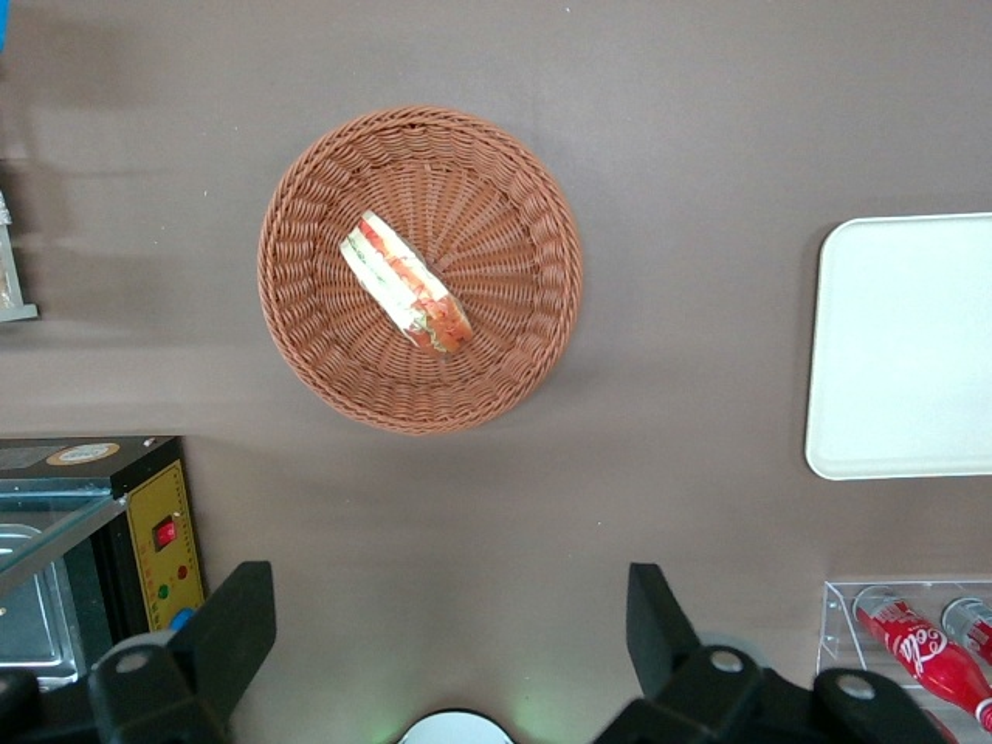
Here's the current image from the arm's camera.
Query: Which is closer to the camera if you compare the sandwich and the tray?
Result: the sandwich
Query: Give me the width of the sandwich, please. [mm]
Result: 48 millimetres
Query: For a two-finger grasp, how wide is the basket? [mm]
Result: 293 millimetres
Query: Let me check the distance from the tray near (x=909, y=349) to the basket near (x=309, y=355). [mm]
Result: 592 millimetres
